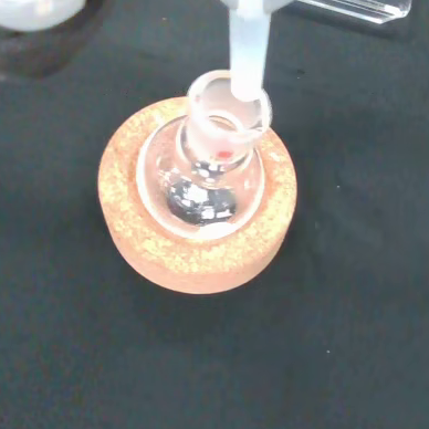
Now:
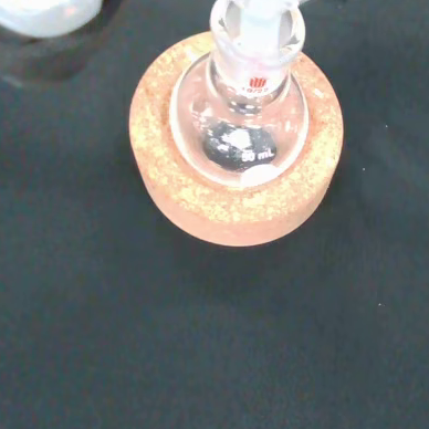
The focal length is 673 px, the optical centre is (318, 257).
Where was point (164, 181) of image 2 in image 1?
[128, 233]
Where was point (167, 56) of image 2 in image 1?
[136, 119]
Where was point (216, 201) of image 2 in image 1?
[176, 253]
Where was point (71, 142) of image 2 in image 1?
[43, 193]
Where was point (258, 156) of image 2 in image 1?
[217, 215]
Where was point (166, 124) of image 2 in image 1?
[132, 180]
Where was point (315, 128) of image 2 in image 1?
[271, 188]
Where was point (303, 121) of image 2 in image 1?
[260, 181]
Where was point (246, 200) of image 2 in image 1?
[204, 253]
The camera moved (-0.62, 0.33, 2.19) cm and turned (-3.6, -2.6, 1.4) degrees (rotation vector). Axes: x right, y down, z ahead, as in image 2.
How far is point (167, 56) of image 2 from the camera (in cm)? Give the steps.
Same point in image 1: (136, 119)
Lens distortion: small
Corrected for the turn = (136, 119) rotated by (3.6, 2.6, -1.4) degrees = (162, 80)
Disparity in y = 80 − 56 = 24 px
Pixels from centre = 80 − 257 = -177 px
Depth = (focal length × move down − pixels from centre × move ahead) ÷ disparity = (673 × 0.33 − (-177) × 2.19) ÷ 24 = (222.09 − (-387.63)) ÷ 24 = 609.72 ÷ 24 = 25.4 cm
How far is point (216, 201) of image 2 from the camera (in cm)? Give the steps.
Same point in image 1: (176, 253)
Lens distortion: small
Corrected for the turn = (176, 253) rotated by (3.6, 2.6, -1.4) degrees = (207, 214)
Disparity in y = 214 − 201 = 13 px
Pixels from centre = 214 − 257 = -43 px
Depth = (focal length × move down − pixels from centre × move ahead) ÷ disparity = (673 × 0.33 − (-43) × 2.19) ÷ 13 = (222.09 − (-94.17)) ÷ 13 = 316.26 ÷ 13 = 24.3 cm
